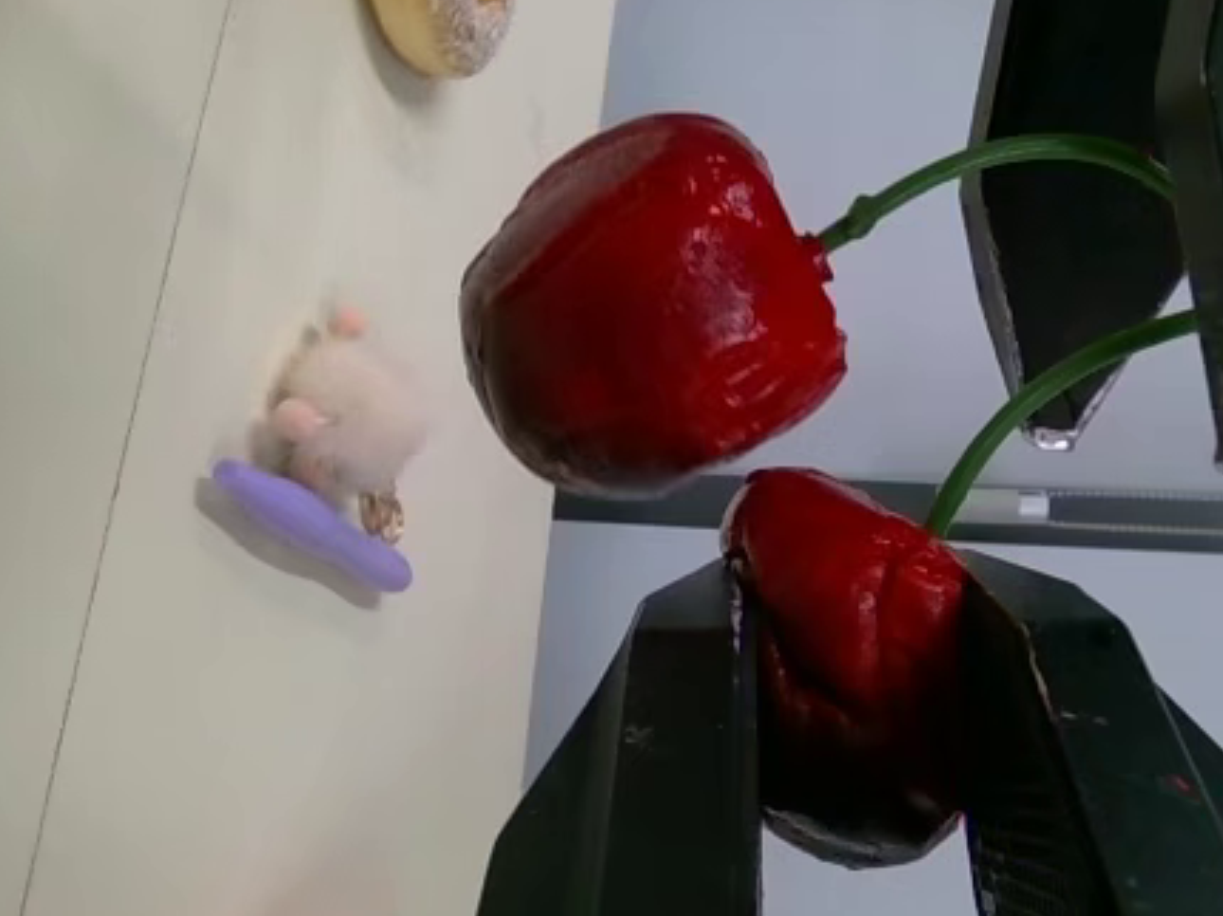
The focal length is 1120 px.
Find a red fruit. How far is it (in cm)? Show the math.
Pixel: (647, 314)
Edges: (485, 406), (790, 223)
Span in pixels = sqrt((790 - 485)^2 + (406 - 223)^2) = 356 px
True span ≈ 2.9 cm
Distance = focal length * true span / span in pixels = 1120 * 2.9 / 356 = 9.1 cm
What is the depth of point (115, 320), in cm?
27.8
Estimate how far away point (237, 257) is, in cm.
32.8
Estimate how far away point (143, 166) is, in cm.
28.5
